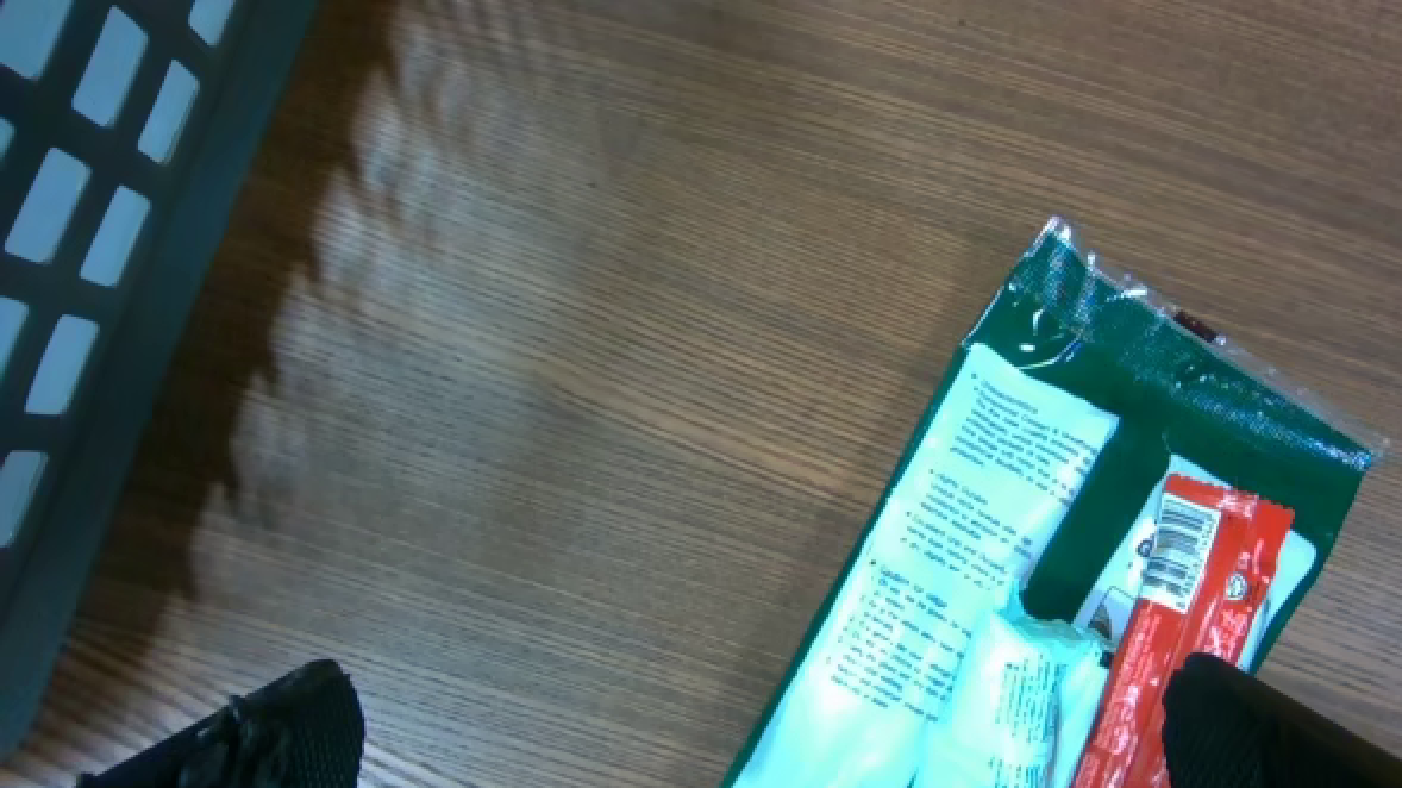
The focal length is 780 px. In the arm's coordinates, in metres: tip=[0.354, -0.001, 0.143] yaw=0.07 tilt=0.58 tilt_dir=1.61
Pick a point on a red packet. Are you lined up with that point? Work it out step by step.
Red packet: pixel (1224, 527)
Spot straight below the gripper: (749, 592)
Gap right in the image ≈ 0.147 m
Gap up in the image ≈ 0.023 m
Image right, in the arm's axes = (cos(yaw), sin(yaw)) = (cos(0.07), sin(0.07)) = (0.998, 0.070)
Image up, in the arm's axes = (-sin(yaw), cos(yaw)) = (-0.070, 0.998)
Move = gap right × image right + gap up × image up = 0.147 × (0.998, 0.070) + 0.023 × (-0.070, 0.998) = (0.145, 0.033) m
Goal = tip + move = (0.354, -0.001) + (0.145, 0.033) = (0.499, 0.032) m
Distance to move = √(0.145² + 0.033²) = 0.149 m
Lined up (within 0.02 m)? 0.149 ≥ 0.02, so no
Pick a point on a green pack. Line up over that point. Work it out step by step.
Green pack: pixel (1103, 396)
Spot straight below the gripper: (749, 592)
Gap right in the image ≈ 0.114 m
Gap up in the image ≈ 0.064 m
Image right, in the arm's axes = (cos(yaw), sin(yaw)) = (cos(0.07), sin(0.07)) = (0.998, 0.070)
Image up, in the arm's axes = (-sin(yaw), cos(yaw)) = (-0.070, 0.998)
Move = gap right × image right + gap up × image up = 0.114 × (0.998, 0.070) + 0.064 × (-0.070, 0.998) = (0.109, 0.072) m
Goal = tip + move = (0.354, -0.001) + (0.109, 0.072) = (0.463, 0.071) m
Distance to move = √(0.109² + 0.072²) = 0.131 m
Lined up already (within 0.02 m)? 0.131 ≥ 0.02, so no
